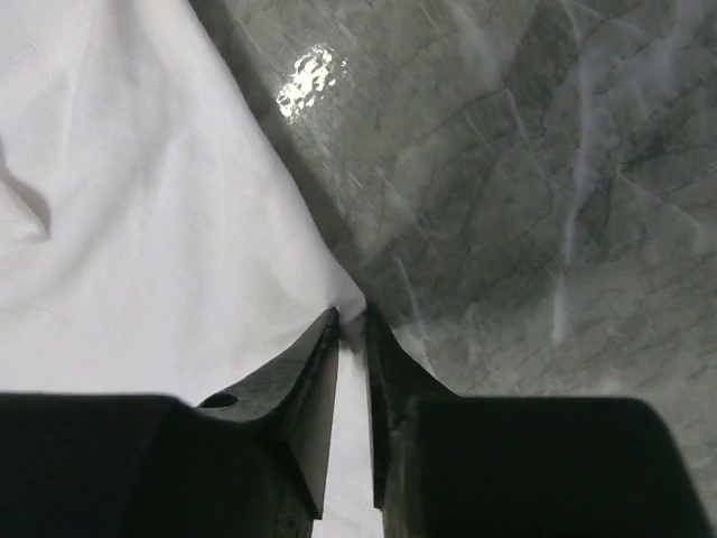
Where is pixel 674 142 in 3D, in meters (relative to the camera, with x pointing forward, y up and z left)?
(0.102, 0.029, -0.072)

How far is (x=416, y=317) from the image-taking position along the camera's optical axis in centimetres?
14.6

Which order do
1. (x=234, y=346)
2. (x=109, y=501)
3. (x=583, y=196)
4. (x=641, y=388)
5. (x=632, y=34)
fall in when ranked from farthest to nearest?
(x=234, y=346) > (x=641, y=388) > (x=583, y=196) > (x=632, y=34) > (x=109, y=501)

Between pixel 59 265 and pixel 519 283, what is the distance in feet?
0.550

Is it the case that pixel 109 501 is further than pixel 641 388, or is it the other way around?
pixel 641 388

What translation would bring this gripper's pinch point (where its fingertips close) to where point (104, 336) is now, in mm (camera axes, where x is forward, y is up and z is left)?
(37, -11, 107)

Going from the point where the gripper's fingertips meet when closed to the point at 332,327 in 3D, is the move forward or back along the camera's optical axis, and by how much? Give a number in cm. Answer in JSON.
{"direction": "back", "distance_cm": 1.8}

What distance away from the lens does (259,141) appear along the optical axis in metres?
0.121

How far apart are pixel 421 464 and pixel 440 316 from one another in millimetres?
113

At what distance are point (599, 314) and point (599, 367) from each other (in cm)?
2.2

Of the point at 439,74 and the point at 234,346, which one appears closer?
the point at 439,74

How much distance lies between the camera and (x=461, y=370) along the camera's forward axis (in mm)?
155

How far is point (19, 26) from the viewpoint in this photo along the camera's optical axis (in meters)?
0.120

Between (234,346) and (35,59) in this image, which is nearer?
(35,59)

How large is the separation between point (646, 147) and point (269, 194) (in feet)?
0.327

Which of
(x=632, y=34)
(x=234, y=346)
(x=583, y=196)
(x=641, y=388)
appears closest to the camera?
(x=632, y=34)

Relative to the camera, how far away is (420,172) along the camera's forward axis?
119mm

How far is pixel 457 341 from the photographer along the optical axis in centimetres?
14.8

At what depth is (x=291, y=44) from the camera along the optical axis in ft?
0.355

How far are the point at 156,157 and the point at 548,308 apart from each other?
128mm

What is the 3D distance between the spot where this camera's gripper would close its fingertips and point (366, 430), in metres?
0.059

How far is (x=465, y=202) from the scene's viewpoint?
0.121 m

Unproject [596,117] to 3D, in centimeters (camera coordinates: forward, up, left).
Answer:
(10.3, 3.5, -5.4)

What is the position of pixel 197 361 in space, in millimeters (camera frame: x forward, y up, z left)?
(179, -39, 69)

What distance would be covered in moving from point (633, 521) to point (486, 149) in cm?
9.7

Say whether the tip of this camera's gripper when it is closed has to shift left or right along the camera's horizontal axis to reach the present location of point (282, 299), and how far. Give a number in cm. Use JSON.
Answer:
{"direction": "left", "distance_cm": 2.4}

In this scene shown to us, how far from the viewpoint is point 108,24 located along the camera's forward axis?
0.115m
